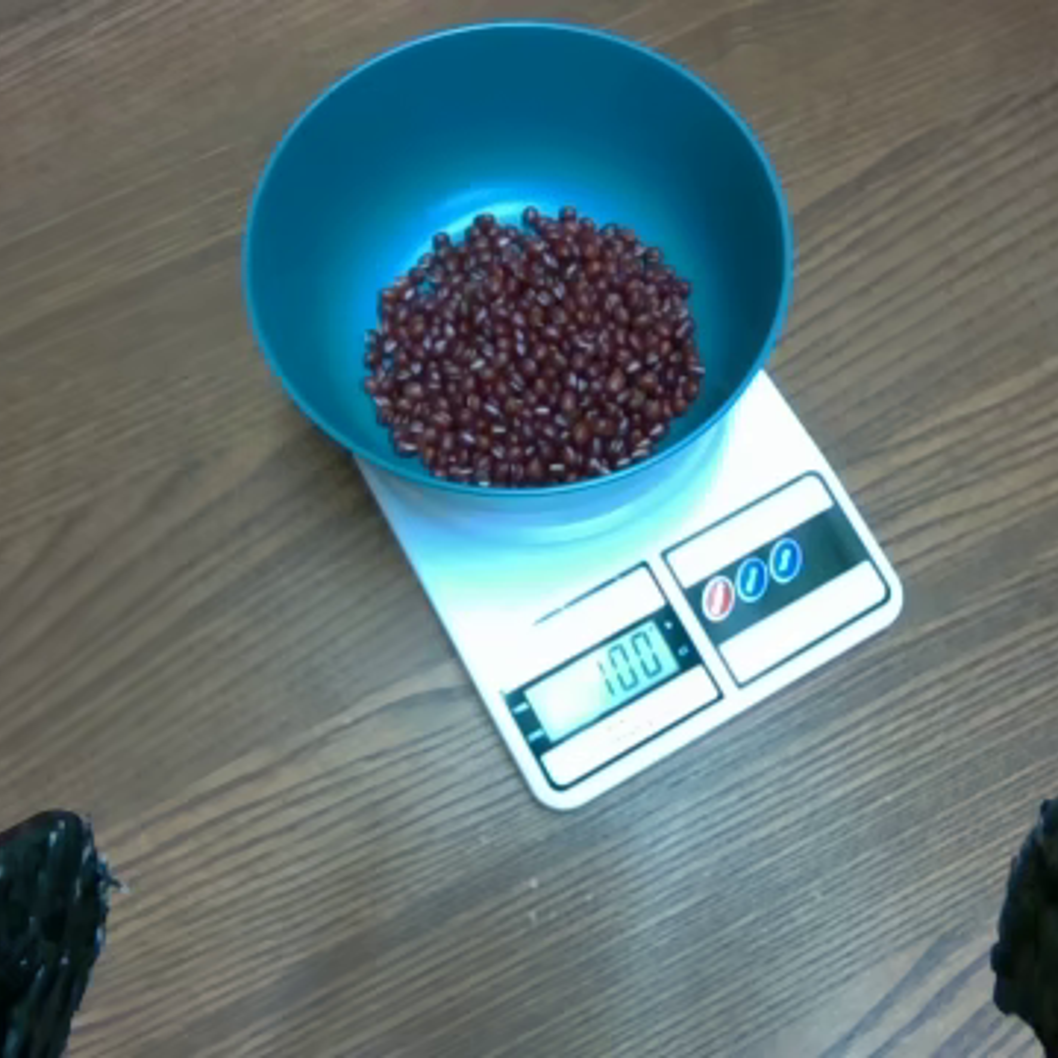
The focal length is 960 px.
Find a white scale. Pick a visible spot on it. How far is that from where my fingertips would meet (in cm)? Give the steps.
Where the fingertips would meet: pixel (560, 869), depth ≈ 9.5 cm
White scale: pixel (645, 601), depth ≈ 34.1 cm
Ahead = object depth - fingertip depth = 34.1 - 9.5 = 24.6 cm
Right of the fingertips ≈ 2.8 cm
Down from the fingertips ≈ -0.9 cm
Total distance = sqrt(ahead^2 + right^2 + down^2) = sqrt(24.6^2 + 2.8^2 + (-0.9)^2) = 24.8 cm
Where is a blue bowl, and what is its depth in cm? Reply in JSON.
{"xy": [515, 116], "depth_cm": 34.2}
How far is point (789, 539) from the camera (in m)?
0.349
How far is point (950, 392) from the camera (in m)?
0.390
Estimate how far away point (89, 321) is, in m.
0.398
